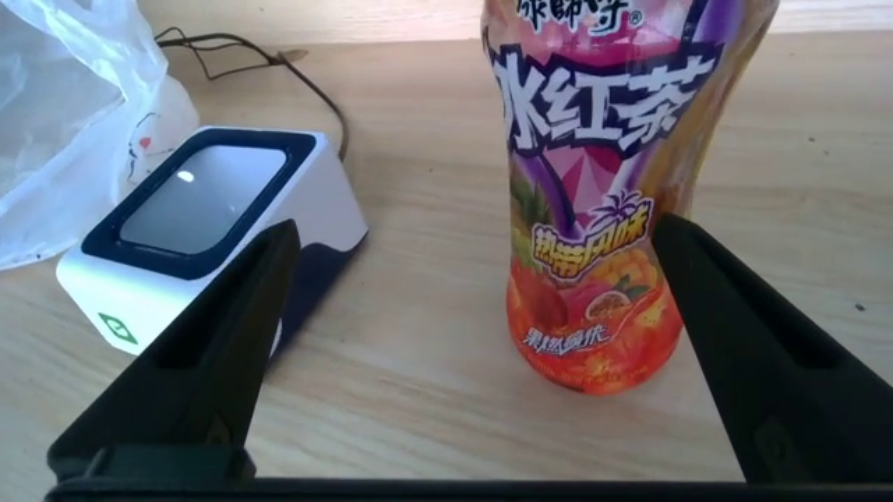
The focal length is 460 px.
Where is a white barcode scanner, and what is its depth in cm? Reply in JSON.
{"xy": [246, 179], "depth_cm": 21.6}
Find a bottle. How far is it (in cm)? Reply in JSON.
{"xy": [618, 70], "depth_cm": 8.3}
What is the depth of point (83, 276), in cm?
18.5
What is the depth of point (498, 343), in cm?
19.0
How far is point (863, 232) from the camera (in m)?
0.198
